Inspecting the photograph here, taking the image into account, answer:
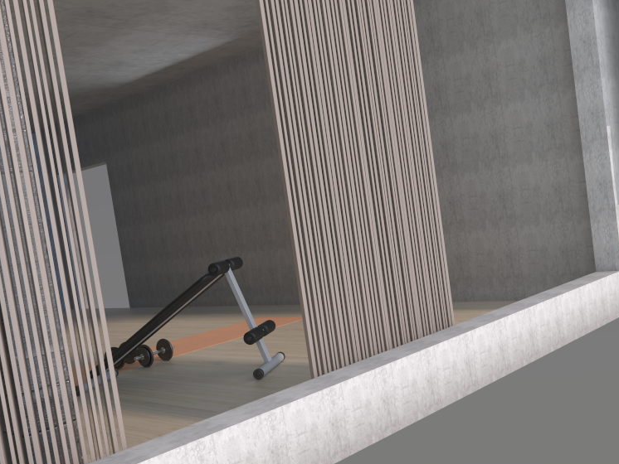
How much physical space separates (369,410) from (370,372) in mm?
163

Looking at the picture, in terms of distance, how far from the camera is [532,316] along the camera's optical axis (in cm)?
417

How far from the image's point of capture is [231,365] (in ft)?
16.7

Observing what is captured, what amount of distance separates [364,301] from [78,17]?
153 inches

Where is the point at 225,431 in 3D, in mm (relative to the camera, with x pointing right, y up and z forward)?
(-297, -705, 2586)

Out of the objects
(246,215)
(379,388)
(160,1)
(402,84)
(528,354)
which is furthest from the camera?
(246,215)

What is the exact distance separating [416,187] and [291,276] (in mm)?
4284

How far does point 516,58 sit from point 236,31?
2.70 m

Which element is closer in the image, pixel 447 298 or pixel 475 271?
pixel 447 298

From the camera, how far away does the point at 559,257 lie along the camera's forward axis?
576 cm

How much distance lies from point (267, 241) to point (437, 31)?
304 cm

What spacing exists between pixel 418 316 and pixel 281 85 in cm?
137

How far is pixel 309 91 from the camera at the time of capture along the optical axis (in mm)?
3324

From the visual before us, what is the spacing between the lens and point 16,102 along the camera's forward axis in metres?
2.39

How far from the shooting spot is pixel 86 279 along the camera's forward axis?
8.21ft

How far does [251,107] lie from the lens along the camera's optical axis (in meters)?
8.11

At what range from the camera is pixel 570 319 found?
450 cm

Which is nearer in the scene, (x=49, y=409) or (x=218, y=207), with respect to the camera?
(x=49, y=409)

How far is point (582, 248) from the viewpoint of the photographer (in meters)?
5.62

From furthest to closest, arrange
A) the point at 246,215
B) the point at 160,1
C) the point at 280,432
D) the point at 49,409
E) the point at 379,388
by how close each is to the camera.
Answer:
the point at 246,215 → the point at 160,1 → the point at 379,388 → the point at 280,432 → the point at 49,409

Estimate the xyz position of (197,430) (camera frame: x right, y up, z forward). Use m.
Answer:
(-0.40, -0.71, 2.62)

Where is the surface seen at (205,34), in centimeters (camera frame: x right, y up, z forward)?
(-98, 186, 707)

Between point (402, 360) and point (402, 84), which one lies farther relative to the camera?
point (402, 84)
